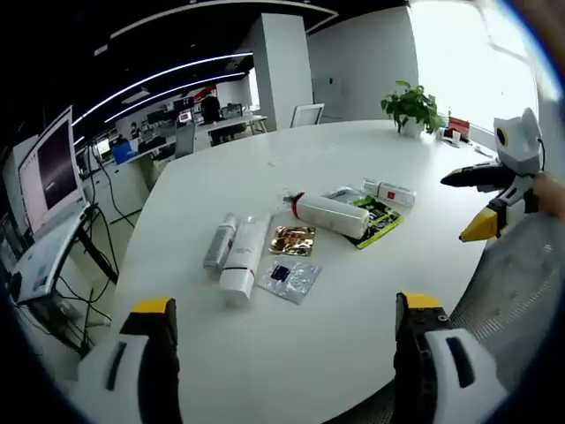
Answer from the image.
Question: camera to pixel 269,237 distance pls
Use centimeters.
Answer: Close to 30.5 centimeters.

Question: For the log: distance between pixel 224,63 and pixel 126,215? Use centimeters.
Answer: 526.8 centimeters or so.

Question: Can you tell me whether pixel 126,215 or pixel 310,195 is closer to the camera?
Answer: Pixel 310,195 is in front.

Question: Can you tell how far pixel 230,259 is from the camera? Use centimeters.
Answer: It's about 23.3 centimeters away.

Question: Work out which of pixel 154,258 and pixel 224,63 is closer to the camera.
Answer: Going with pixel 154,258.

Question: how far away is pixel 280,177 from the camera in this shot
Use centimeters.
Answer: 49.4 centimeters, roughly.

